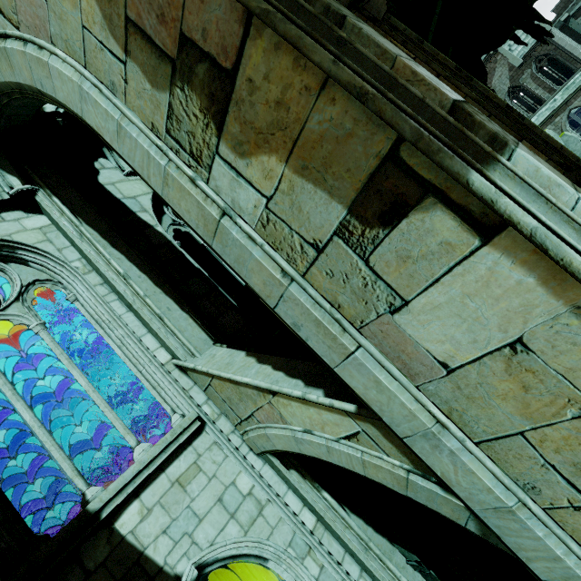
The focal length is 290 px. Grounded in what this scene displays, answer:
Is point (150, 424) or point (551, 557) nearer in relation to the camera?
point (551, 557)

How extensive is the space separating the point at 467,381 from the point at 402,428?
842 mm

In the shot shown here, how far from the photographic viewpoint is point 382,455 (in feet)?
10.7

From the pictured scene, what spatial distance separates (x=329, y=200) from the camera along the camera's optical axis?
2205mm

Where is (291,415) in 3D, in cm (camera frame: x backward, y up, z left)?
(-404, -173, -2)

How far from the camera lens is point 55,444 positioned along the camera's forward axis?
4.54 metres

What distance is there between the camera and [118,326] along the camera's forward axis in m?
5.71

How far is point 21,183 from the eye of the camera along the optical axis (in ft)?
19.7

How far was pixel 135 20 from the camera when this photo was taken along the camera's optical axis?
2498mm

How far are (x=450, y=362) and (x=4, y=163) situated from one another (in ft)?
28.2

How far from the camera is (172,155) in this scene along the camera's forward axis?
2.92 metres

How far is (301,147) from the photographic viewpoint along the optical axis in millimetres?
2146

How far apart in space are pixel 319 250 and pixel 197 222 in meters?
1.46

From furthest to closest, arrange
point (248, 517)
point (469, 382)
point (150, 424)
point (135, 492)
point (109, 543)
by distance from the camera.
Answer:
point (150, 424) → point (248, 517) → point (135, 492) → point (109, 543) → point (469, 382)

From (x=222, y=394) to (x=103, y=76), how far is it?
15.1 ft

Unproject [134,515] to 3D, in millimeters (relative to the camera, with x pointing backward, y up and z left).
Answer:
(-4297, -3323, 2303)

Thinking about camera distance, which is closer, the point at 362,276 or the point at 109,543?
the point at 362,276

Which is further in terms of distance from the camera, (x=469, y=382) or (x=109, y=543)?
(x=109, y=543)

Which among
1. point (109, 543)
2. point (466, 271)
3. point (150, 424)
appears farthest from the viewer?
point (150, 424)

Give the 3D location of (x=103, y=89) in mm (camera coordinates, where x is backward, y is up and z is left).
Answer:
(-3064, 2121, 1978)

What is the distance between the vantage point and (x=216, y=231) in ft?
9.89

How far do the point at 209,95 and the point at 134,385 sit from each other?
987 centimetres

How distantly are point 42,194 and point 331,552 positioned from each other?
8901 millimetres
